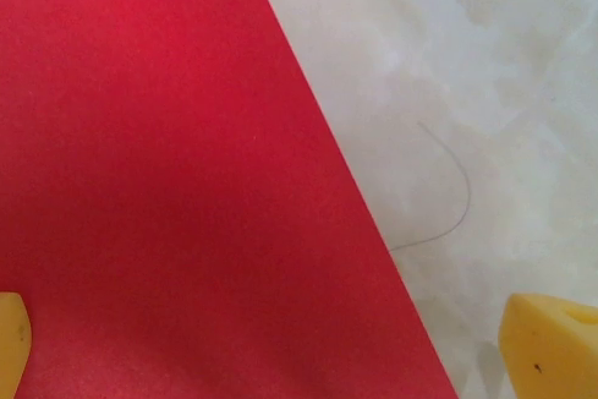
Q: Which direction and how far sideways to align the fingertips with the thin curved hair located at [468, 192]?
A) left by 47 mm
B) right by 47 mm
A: B
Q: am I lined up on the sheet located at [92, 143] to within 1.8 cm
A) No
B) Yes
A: A
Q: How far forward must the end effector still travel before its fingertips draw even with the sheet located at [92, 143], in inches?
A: 0.6 in.
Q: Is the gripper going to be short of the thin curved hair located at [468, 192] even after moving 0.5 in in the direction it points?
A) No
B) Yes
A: B
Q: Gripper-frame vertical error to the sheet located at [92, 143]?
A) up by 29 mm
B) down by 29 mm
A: A
